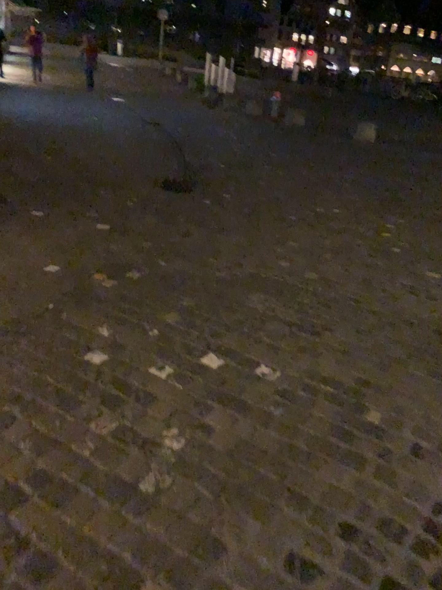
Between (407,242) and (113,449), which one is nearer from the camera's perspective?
(113,449)

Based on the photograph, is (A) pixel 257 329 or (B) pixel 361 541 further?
(A) pixel 257 329

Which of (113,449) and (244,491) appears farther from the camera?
(113,449)

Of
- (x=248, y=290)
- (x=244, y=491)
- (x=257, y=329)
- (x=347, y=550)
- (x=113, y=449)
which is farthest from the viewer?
(x=248, y=290)

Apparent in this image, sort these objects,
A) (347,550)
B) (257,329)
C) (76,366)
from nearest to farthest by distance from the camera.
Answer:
(347,550), (76,366), (257,329)

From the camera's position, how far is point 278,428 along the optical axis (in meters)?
1.93

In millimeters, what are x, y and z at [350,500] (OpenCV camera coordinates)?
(433, 706, 1630)

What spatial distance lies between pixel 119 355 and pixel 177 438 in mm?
606

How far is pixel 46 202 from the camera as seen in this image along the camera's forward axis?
4.59 meters

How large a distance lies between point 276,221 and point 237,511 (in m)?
3.64

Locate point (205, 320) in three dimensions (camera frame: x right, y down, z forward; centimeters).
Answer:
(-8, 18, 271)

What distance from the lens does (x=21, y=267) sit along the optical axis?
10.4 feet

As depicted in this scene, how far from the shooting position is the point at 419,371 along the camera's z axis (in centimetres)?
248

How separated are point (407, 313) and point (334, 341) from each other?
29.2 inches

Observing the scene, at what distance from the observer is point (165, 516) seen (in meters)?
1.48

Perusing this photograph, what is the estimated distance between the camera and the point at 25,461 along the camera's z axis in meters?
1.62

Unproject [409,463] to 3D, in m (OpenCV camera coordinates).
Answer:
(0.71, 0.65, 1.83)

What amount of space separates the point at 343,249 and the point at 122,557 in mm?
3370

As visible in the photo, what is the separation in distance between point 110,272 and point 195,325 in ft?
2.91

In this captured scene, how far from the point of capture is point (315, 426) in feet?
6.46

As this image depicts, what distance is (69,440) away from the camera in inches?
68.1

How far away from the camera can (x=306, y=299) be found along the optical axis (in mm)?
3145

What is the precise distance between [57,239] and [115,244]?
44 centimetres
